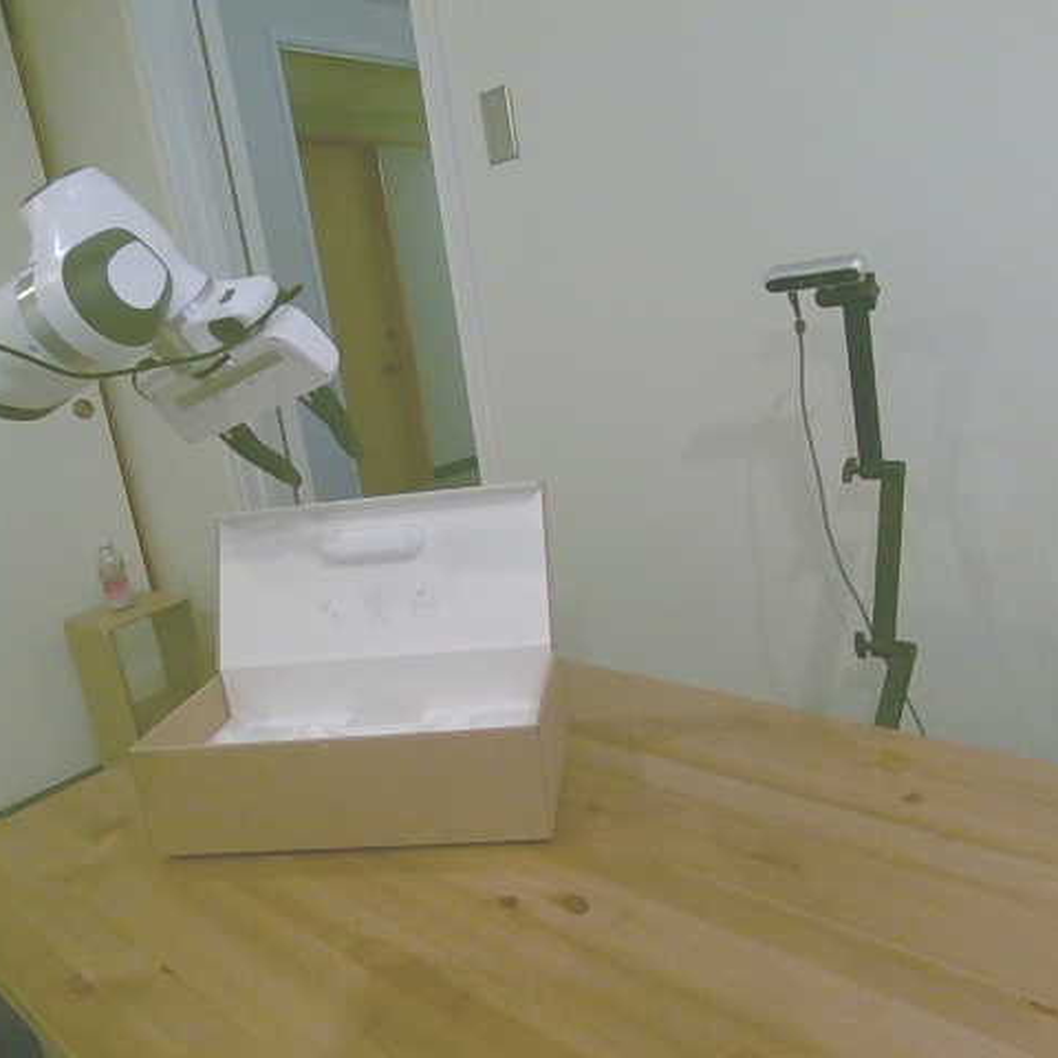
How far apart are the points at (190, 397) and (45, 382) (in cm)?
16.5
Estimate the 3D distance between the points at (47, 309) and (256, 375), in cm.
19.6
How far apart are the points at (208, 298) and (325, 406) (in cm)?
14.1
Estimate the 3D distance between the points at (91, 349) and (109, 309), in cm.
3.6
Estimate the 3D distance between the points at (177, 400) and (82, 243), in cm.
21.2
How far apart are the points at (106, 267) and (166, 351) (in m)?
0.121
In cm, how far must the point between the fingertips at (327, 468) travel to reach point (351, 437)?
5.6
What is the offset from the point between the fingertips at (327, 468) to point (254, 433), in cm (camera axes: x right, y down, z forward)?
-6.9, -3.5, -2.2
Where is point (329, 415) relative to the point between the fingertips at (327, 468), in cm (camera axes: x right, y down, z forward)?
1.8, -4.7, -6.7
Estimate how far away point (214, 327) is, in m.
0.757
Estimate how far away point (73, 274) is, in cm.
64.1
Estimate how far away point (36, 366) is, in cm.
67.4
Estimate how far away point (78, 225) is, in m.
0.675
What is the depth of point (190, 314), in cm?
75.8
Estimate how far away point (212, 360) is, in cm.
79.3
